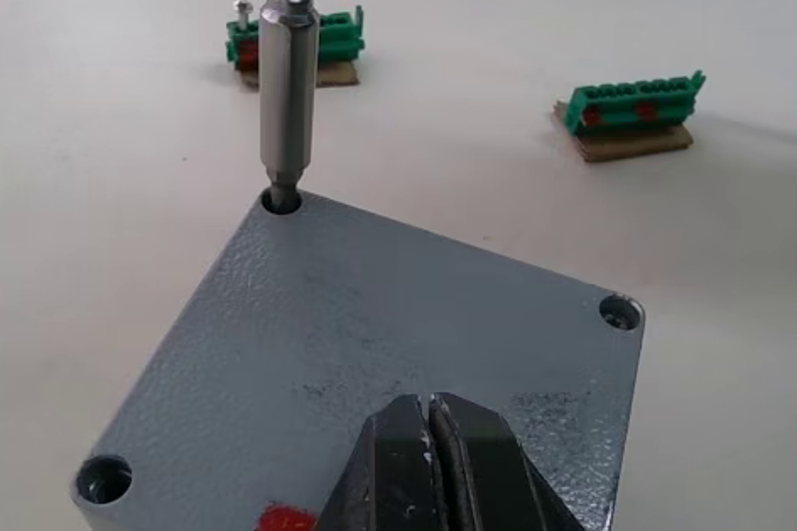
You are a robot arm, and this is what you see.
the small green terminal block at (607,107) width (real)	0.015 m
